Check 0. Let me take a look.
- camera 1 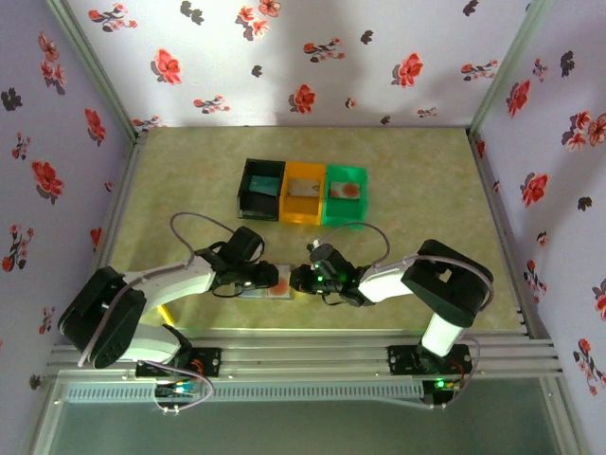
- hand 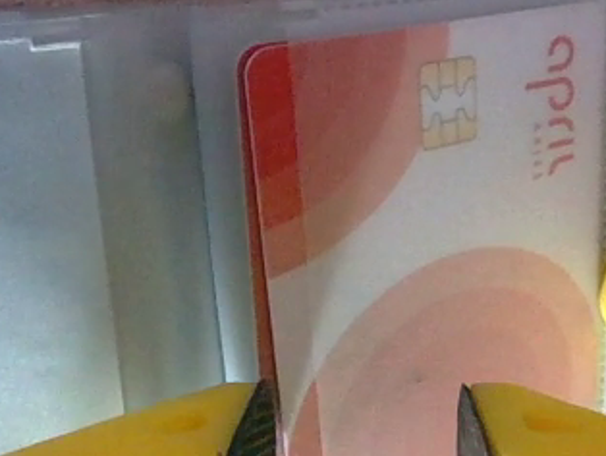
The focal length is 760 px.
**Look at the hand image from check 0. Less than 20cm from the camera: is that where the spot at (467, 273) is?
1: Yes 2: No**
1

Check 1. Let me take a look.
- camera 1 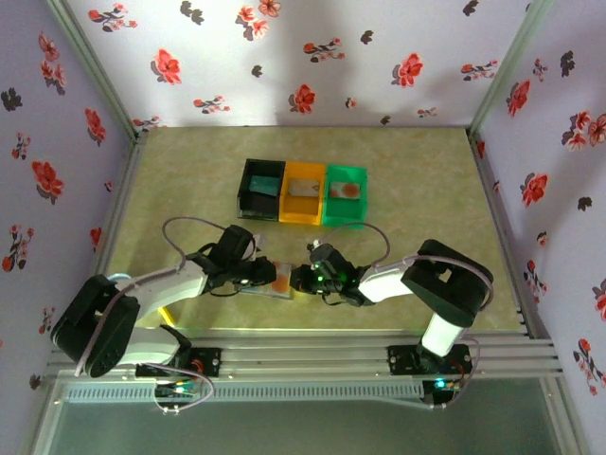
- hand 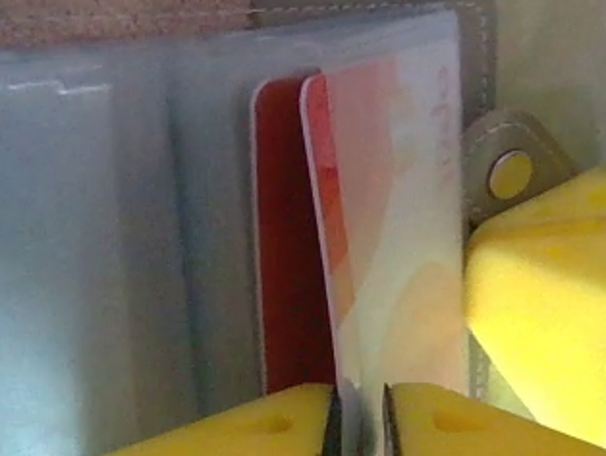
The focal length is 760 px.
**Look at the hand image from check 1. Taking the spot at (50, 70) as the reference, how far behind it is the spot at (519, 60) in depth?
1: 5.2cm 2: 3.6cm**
1

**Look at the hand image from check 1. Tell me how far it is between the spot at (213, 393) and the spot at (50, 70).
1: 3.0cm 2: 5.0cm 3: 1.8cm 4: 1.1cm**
2

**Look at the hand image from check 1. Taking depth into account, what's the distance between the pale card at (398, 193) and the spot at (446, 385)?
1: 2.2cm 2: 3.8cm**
2

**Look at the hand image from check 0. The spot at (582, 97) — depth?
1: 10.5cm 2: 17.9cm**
1

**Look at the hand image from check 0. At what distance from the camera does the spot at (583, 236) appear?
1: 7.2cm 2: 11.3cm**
2

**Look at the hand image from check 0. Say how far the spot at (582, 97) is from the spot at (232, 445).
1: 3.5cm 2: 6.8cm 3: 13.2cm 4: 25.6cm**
2

